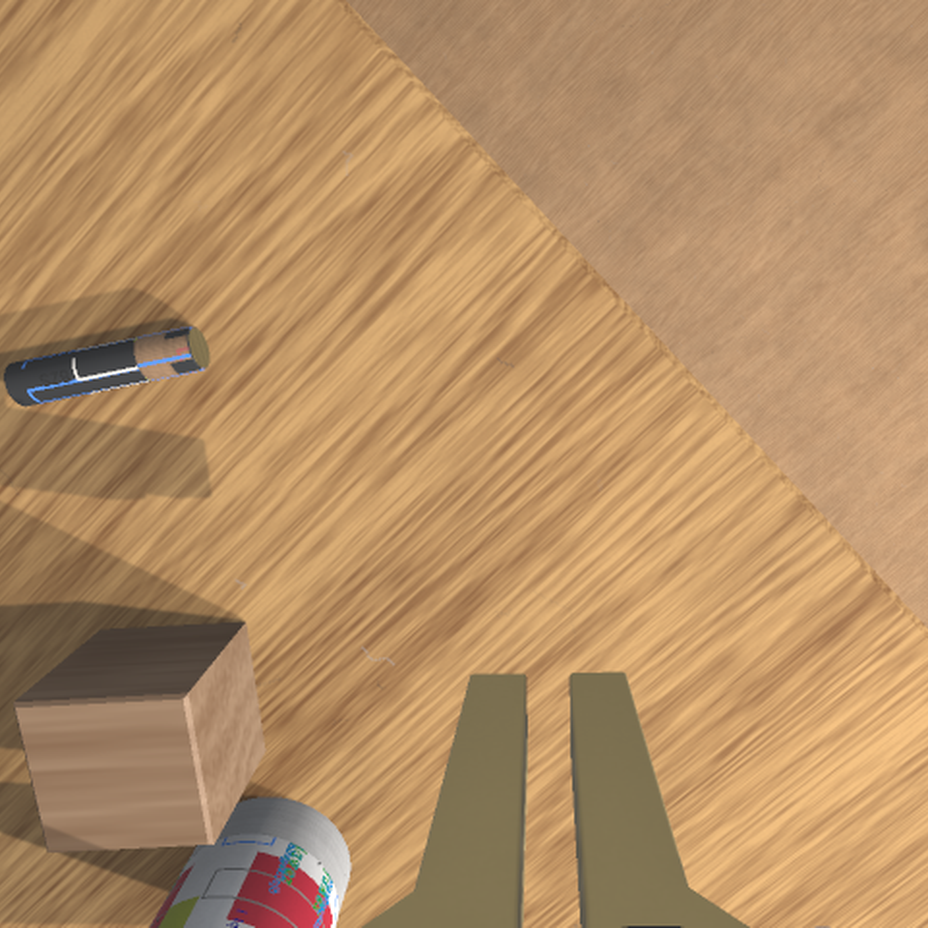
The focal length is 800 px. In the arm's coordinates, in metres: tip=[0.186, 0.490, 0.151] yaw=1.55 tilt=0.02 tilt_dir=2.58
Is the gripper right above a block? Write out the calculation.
Block: at (144, 737)
Spot straight below the gripper: (542, 531)
Gap right in the image ≈ -0.086 m
Gap up in the image ≈ -0.032 m
Image right, in the arm's axes = (cos(yaw), sin(yaw)) = (cos(1.55), sin(1.55)) = (0.021, 1.000)
Image up, in the arm's axes = (-sin(yaw), cos(yaw)) = (-1.000, 0.021)
Move = gap right · image right + gap up · image up = -0.086 · (0.021, 1.000) + (-0.032) · (-1.000, 0.021) = (0.030, -0.087) m
Goal = tip + move = (0.186, 0.490) + (0.030, -0.087) = (0.216, 0.403) m
Distance to move = √(0.030² + (-0.087)²) = 0.092 m
Lined up (within 0.02 m)? 0.092 ≥ 0.02, so no
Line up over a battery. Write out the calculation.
Battery: at (107, 366)
Spot straight below the gripper: (542, 531)
Gap right in the image ≈ -0.097 m
Gap up in the image ≈ 0.045 m
Image right, in the arm's axes = (cos(yaw), sin(yaw)) = (cos(1.55), sin(1.55)) = (0.021, 1.000)
Image up, in the arm's axes = (-sin(yaw), cos(yaw)) = (-1.000, 0.021)
Move = gap right · image right + gap up · image up = -0.097 · (0.021, 1.000) + 0.045 · (-1.000, 0.021) = (-0.047, -0.096) m
Goal = tip + move = (0.186, 0.490) + (-0.047, -0.096) = (0.139, 0.394) m
Distance to move = √((-0.047)² + (-0.096)²) = 0.107 m
Already lined up (within 0.02 m)? 0.107 ≥ 0.02, so no
